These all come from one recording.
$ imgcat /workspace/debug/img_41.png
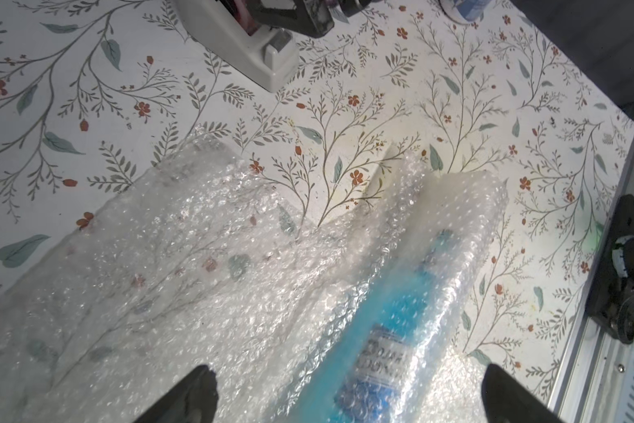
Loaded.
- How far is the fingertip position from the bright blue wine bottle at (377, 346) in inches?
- Roughly 5.2 inches.
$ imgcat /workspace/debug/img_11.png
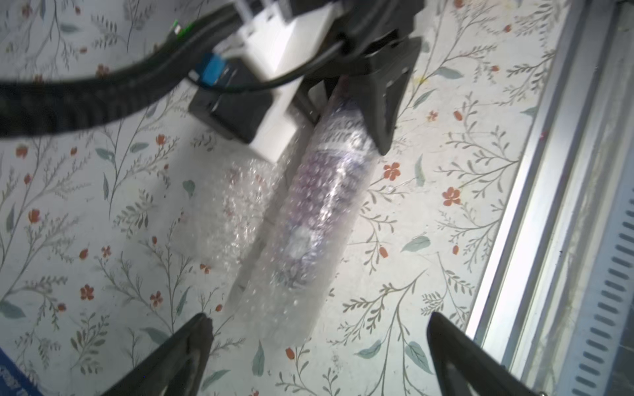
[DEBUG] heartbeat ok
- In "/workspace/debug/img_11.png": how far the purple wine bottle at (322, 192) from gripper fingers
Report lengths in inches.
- Roughly 3.6 inches.
